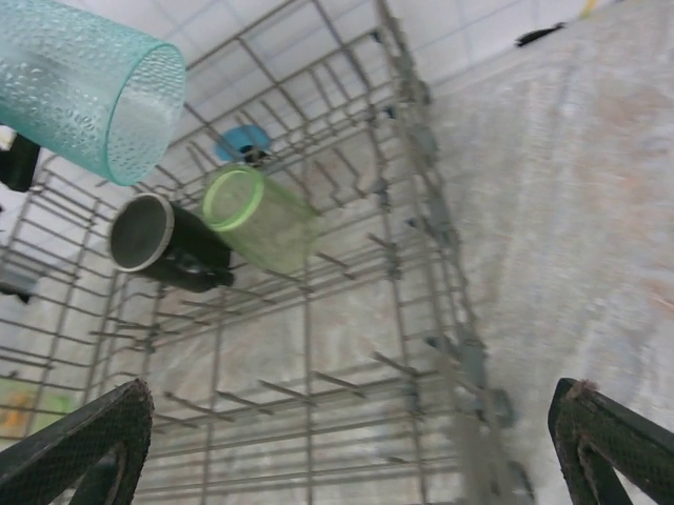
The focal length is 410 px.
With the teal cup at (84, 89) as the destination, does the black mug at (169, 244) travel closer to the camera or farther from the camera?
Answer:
closer
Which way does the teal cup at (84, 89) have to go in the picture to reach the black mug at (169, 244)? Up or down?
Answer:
down
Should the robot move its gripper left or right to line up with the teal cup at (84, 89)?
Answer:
left
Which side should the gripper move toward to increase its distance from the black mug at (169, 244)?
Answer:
right
